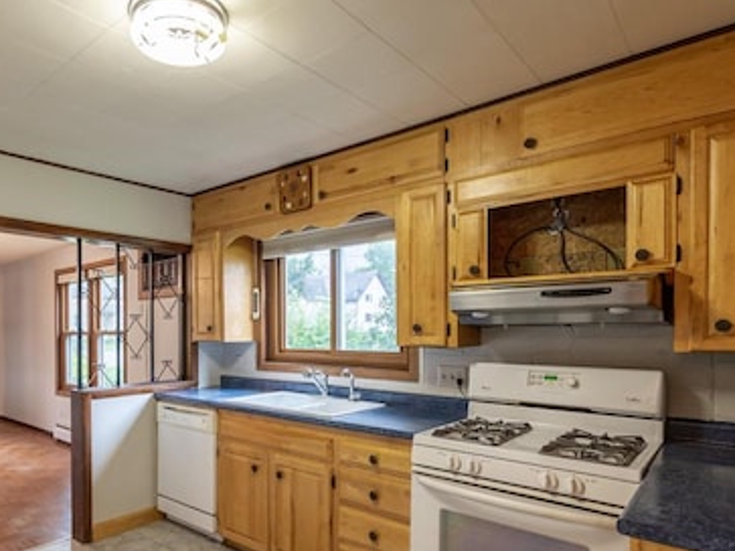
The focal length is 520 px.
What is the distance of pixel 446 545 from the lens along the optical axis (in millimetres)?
2014

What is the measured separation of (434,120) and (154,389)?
2.42 metres

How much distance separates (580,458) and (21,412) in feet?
23.3

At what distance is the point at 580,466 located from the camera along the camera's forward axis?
1.78 metres

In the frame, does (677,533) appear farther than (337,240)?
No

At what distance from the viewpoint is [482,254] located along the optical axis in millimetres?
2512

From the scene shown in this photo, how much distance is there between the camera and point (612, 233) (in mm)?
2474

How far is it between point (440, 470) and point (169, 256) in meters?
2.72

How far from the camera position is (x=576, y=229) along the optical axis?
255 cm

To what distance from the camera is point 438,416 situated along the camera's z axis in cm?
272

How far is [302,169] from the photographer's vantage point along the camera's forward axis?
3.17 m

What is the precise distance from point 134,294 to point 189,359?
3.56ft

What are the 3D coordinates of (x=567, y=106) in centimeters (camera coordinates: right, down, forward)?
(77, -66, 236)

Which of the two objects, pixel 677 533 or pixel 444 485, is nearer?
pixel 677 533

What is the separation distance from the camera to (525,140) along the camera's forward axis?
2.44 m

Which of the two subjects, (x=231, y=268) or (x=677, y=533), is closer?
(x=677, y=533)

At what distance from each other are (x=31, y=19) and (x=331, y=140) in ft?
5.05

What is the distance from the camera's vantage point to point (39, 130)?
2.51m

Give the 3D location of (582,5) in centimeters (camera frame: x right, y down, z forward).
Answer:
(65, -83, 191)

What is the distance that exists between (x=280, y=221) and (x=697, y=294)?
83.1 inches

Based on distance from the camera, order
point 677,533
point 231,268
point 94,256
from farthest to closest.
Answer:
point 94,256 → point 231,268 → point 677,533

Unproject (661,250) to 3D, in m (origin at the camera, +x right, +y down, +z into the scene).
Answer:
(1.04, -0.07, 2.14)

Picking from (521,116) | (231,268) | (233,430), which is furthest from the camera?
(231,268)
